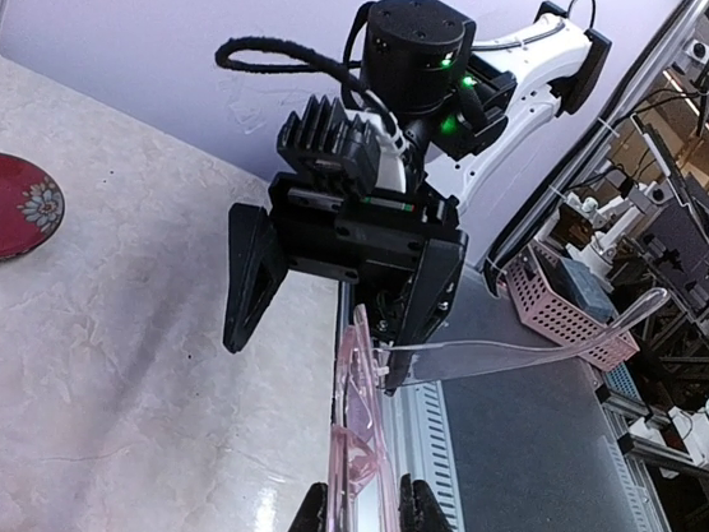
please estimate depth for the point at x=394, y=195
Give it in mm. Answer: ~240 millimeters
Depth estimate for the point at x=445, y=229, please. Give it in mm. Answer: ~226 millimeters
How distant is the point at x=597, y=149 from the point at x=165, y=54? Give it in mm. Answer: ~715 millimeters
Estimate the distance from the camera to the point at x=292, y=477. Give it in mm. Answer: ~310 millimeters
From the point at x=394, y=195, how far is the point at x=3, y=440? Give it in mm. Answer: ~283 millimeters
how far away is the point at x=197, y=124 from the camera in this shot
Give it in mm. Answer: ~666 millimeters
